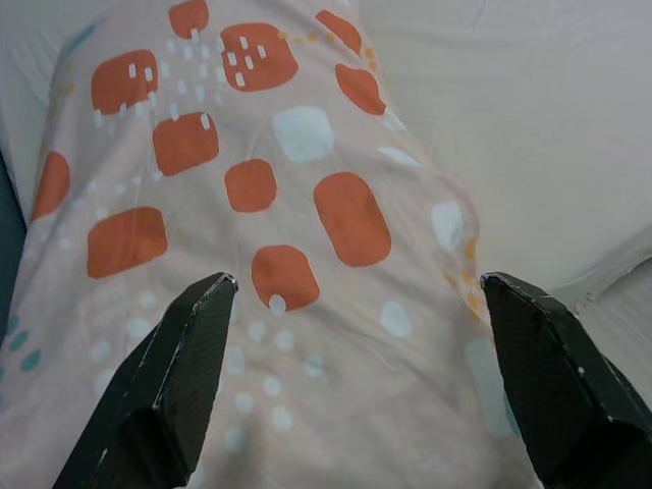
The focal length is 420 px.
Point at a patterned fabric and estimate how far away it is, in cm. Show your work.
Position in the image: (225, 138)
Endpoints: (26, 244), (475, 244)
Size in pixels = 475 - 26 = 449 px
Real size ~ 34.4 cm
Distance = focal length * real size / size in pixels = 420 * 34.4 / 449 = 32.2 cm
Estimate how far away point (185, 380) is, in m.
0.078
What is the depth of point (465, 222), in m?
0.335
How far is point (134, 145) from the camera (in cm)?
32.2
